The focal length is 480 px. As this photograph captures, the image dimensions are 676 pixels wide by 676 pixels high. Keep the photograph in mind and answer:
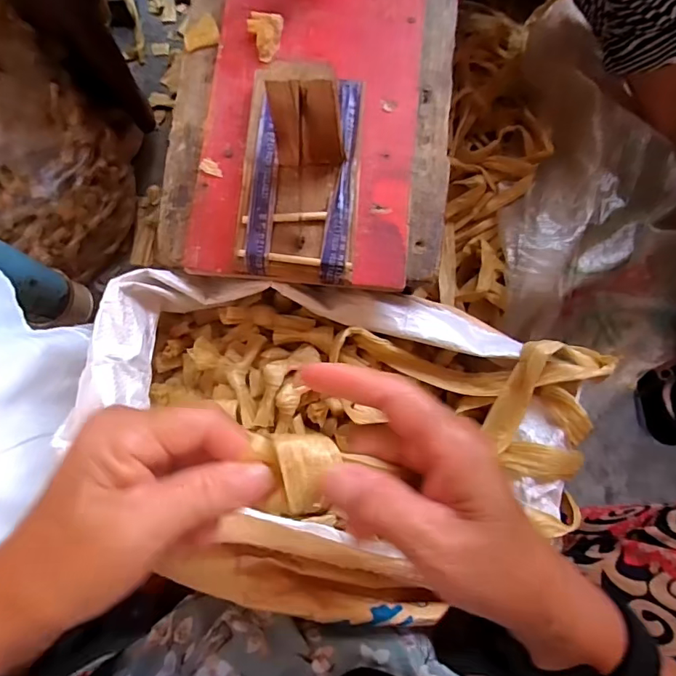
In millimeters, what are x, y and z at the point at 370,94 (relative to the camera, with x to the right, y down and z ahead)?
(26, -196, 390)

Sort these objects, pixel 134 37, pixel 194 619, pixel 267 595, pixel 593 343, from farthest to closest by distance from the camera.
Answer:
pixel 134 37 → pixel 593 343 → pixel 194 619 → pixel 267 595

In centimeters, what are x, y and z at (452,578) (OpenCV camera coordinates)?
(4.5, 9.4, 19.0)

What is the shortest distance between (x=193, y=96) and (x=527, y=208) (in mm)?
498

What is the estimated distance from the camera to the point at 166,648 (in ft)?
1.075

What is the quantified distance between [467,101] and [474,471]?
0.659 metres

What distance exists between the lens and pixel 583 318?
29.92 inches

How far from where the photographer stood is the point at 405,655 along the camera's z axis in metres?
0.328

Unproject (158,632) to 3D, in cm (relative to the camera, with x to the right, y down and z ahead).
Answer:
(-12.3, 20.1, 33.2)

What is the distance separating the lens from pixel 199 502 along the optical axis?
0.193m

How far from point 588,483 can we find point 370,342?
0.569 m

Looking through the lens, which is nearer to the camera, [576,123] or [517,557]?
[517,557]

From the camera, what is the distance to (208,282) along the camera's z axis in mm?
398

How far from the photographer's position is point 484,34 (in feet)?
2.340

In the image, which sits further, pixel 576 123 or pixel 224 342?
pixel 576 123

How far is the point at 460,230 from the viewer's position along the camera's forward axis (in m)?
0.738

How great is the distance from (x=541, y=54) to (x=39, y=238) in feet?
2.433

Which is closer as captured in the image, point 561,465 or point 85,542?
point 85,542

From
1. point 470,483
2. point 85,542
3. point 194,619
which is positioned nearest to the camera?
point 85,542

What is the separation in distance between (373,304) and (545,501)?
0.212 m

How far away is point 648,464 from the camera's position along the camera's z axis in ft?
2.535

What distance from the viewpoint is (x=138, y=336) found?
349 millimetres

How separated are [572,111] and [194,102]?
516 millimetres
